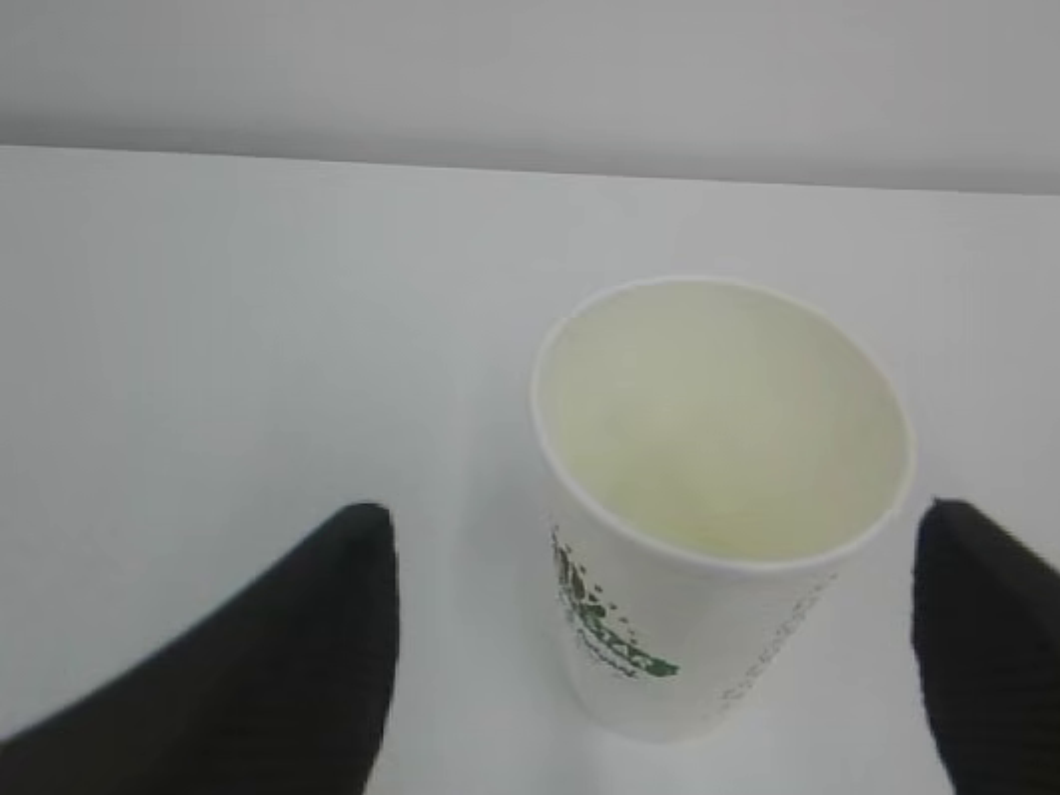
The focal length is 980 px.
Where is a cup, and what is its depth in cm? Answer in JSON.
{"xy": [725, 440], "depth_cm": 27.5}
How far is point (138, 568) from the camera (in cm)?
30.3
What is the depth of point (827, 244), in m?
0.451
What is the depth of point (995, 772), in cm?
9.4
